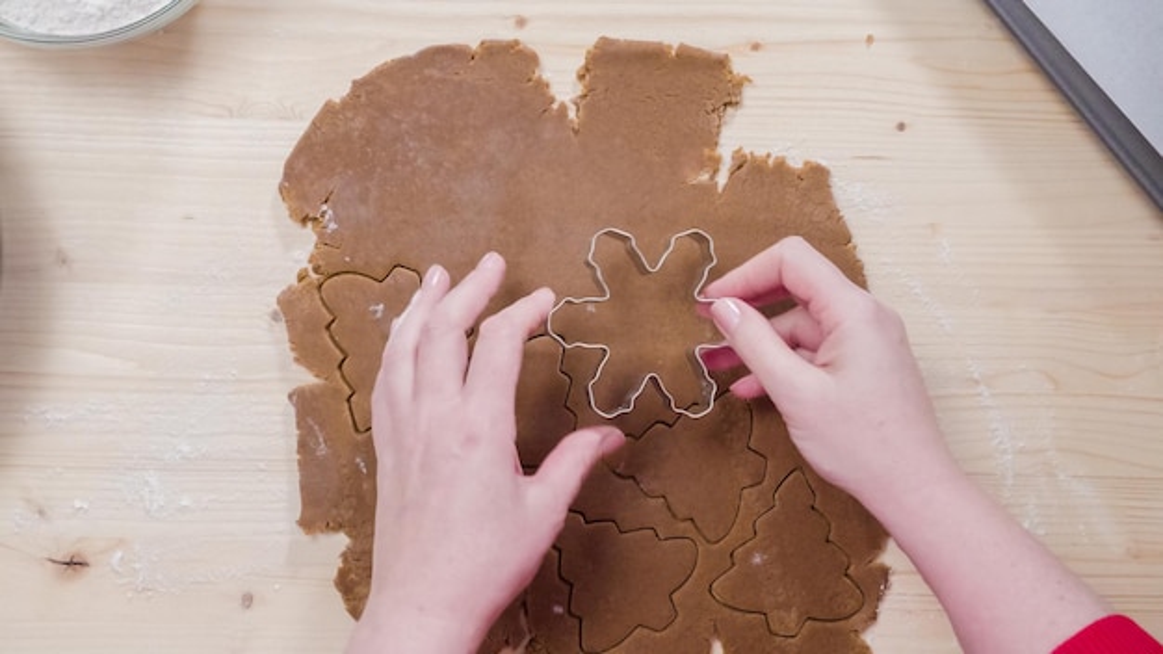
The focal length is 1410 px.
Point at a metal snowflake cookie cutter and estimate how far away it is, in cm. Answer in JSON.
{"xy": [604, 348], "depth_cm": 69.6}
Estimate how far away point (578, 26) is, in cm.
73.4
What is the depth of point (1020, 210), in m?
0.731
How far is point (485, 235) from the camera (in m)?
0.706
